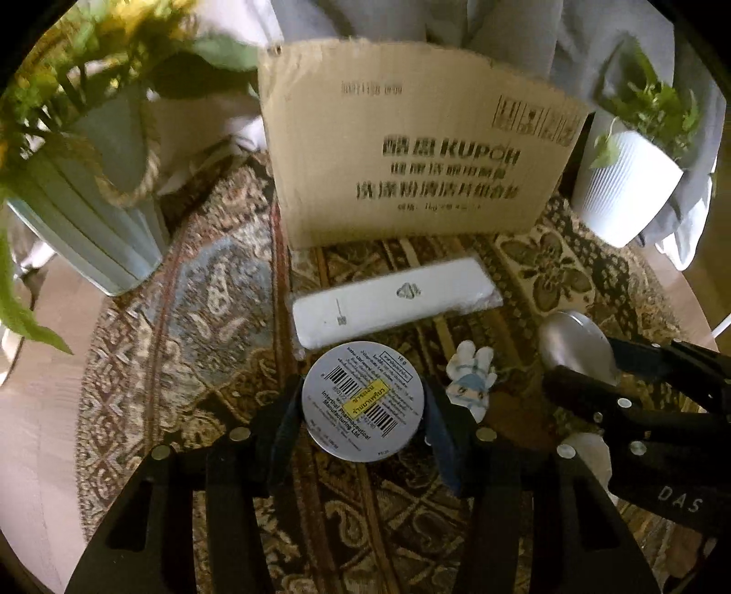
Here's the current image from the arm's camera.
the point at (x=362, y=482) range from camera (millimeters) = 128
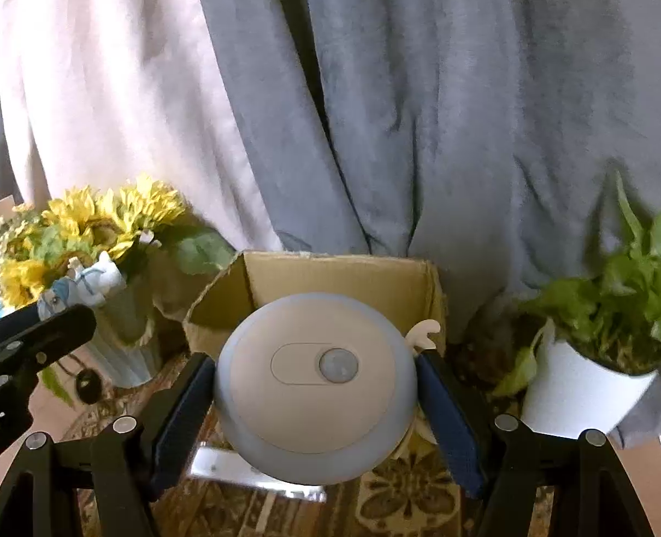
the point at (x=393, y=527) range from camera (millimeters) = 239
